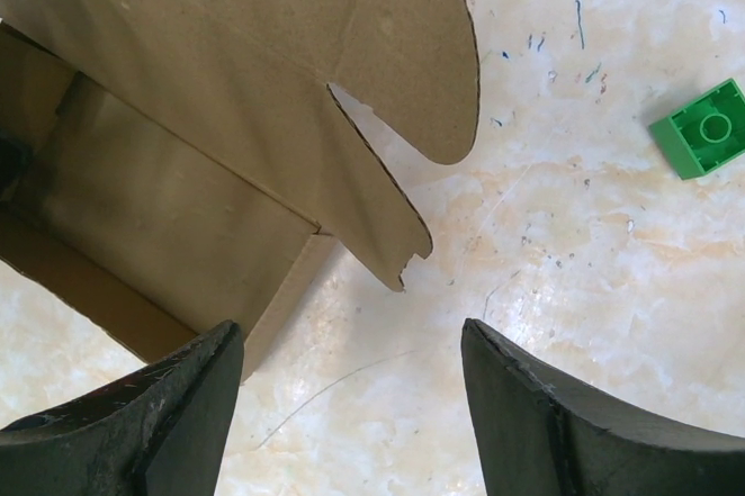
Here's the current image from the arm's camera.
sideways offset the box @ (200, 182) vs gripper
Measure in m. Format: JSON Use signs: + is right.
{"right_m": -0.085}
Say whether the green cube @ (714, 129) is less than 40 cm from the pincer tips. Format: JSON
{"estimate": true}
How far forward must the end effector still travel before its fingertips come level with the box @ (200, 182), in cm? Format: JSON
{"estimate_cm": 12.4}
